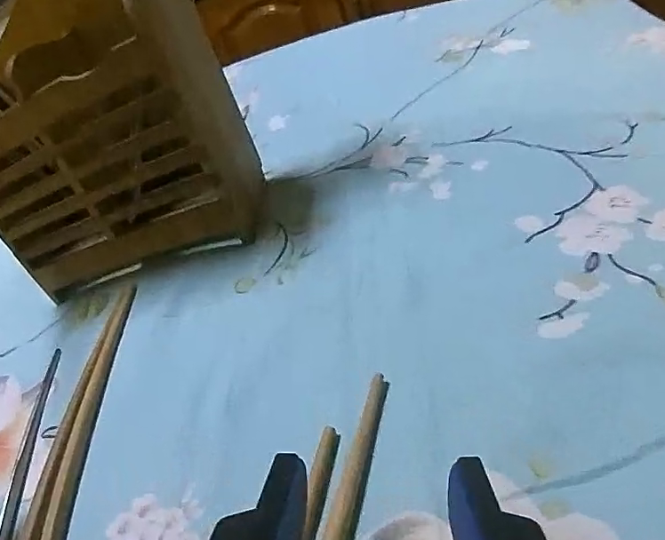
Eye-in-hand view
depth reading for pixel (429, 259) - 0.21 m
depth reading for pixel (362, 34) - 0.48 m
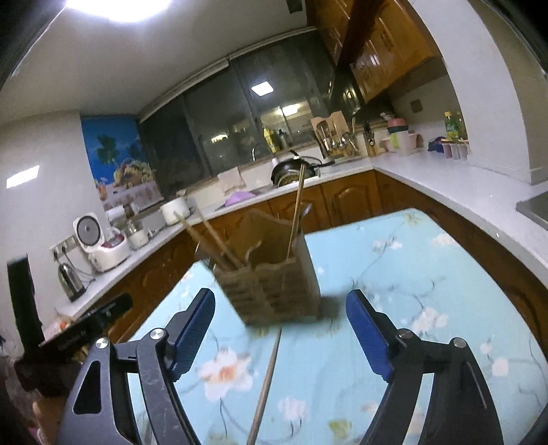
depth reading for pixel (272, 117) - 1.79 m
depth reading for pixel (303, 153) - 1.65 m
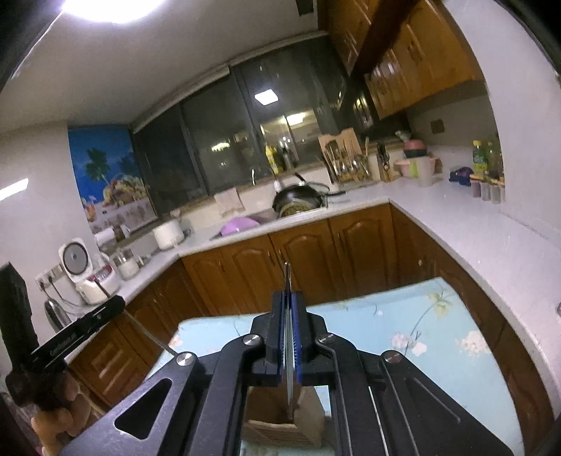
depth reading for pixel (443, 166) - 1.14 m
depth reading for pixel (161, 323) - 1.11 m
